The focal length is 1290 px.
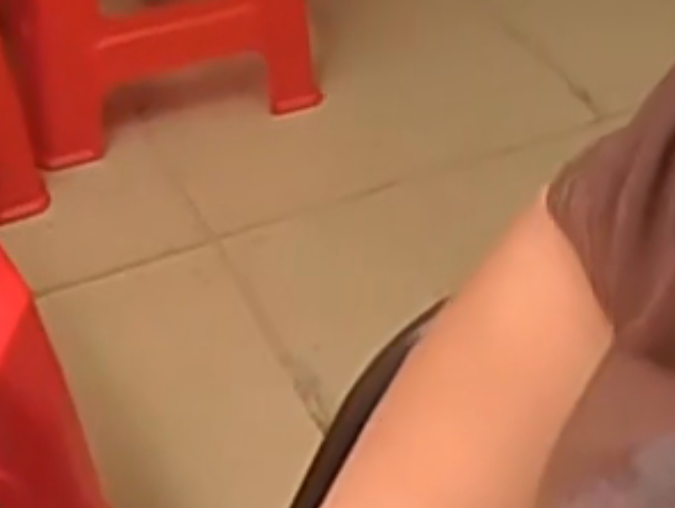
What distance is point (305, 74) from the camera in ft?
4.887

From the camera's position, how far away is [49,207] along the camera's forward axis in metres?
1.413

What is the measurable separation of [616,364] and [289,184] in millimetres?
1107

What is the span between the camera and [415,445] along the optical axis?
0.397m

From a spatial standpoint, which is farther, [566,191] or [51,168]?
[51,168]

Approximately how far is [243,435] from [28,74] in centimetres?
46.3

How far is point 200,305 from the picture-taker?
128.4 cm

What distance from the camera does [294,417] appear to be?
123.3cm

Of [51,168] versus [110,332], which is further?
[51,168]

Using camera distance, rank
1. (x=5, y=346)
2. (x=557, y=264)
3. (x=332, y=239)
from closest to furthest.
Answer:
(x=557, y=264), (x=5, y=346), (x=332, y=239)

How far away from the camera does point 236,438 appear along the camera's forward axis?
120.0 cm

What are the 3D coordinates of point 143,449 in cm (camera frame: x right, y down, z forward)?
(-17.6, 17.6, 117.4)

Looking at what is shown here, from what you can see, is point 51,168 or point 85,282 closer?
point 85,282

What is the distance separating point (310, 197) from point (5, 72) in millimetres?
356

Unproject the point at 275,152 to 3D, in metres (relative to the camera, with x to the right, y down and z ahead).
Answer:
(-0.069, -0.113, 1.443)

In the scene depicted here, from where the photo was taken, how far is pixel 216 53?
1414 mm

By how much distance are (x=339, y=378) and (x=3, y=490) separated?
559 millimetres

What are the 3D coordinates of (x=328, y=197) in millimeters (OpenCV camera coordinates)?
(-11, -61, 1421)

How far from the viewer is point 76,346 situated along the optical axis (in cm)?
122.5

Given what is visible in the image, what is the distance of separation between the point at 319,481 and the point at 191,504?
580mm

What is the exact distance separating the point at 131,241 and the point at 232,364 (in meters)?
0.178

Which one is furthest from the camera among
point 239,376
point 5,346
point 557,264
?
point 239,376

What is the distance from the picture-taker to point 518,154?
153.8cm
